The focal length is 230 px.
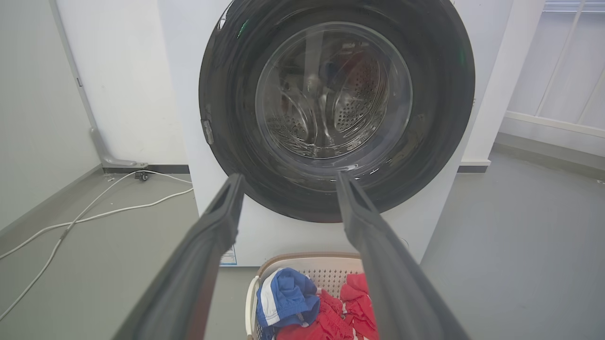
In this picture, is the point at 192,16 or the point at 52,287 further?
the point at 52,287

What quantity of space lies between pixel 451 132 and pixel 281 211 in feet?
1.23

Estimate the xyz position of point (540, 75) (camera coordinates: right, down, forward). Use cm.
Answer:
(148.9, -54.2, 135.3)

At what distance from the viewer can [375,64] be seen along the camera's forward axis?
43.2 cm

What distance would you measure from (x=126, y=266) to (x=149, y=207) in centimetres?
30.5

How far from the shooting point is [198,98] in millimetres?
437

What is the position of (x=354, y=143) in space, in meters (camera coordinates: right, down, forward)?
(0.126, -0.045, 0.540)

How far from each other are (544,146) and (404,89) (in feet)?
5.57

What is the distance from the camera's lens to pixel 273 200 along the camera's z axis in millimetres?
506

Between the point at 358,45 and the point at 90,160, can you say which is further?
the point at 90,160

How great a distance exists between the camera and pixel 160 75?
3.163 feet

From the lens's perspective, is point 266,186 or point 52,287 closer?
point 266,186

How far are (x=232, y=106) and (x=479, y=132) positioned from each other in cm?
121.8

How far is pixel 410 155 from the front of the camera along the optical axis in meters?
0.47

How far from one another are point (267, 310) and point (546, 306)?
0.74 meters

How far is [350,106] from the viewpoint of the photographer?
1.636 ft

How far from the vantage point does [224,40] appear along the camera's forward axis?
371 mm

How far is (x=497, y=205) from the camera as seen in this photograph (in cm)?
96.9

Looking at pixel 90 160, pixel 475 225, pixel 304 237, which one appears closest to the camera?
pixel 304 237

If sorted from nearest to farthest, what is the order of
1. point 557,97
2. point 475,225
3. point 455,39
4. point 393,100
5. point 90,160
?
point 455,39, point 393,100, point 475,225, point 90,160, point 557,97

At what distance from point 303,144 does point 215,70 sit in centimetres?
23.6

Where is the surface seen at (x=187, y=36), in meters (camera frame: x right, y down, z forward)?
(-0.193, -0.218, 0.392)

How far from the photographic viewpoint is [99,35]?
2.910ft
